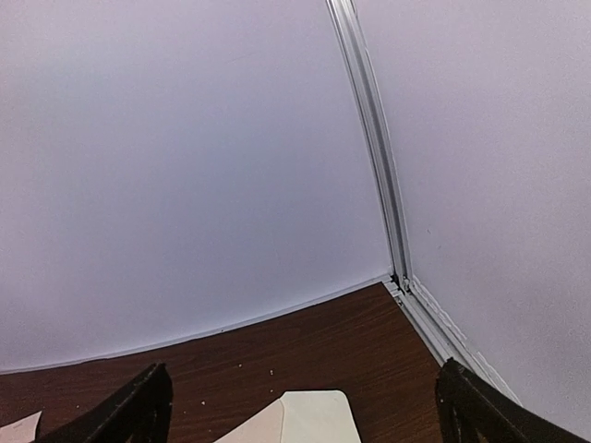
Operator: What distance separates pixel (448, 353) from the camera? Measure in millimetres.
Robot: 357
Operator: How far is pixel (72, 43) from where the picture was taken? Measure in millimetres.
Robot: 373
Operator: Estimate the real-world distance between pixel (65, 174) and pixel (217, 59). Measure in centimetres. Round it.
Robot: 33
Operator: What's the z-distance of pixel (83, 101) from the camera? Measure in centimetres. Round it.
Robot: 41
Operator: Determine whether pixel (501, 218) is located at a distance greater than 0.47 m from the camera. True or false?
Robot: false
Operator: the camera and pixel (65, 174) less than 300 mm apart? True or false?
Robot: false
